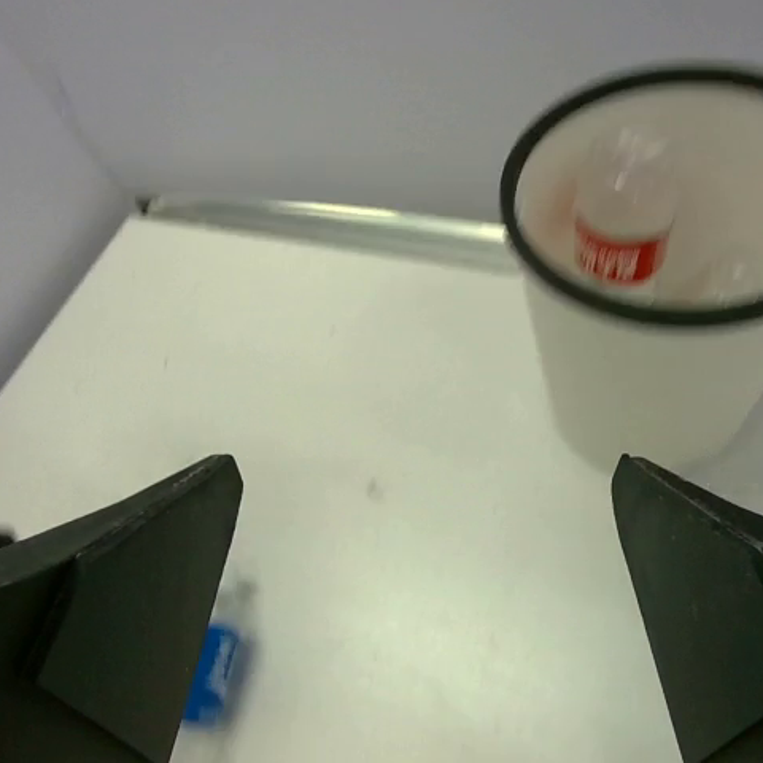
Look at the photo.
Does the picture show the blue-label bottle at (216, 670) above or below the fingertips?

Below.

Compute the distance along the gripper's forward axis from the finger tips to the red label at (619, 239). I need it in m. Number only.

0.249

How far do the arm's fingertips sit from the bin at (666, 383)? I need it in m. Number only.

0.252

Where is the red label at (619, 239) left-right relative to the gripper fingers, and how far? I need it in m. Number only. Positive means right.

+0.124

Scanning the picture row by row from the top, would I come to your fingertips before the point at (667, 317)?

Nope.

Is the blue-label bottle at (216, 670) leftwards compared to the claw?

Yep.

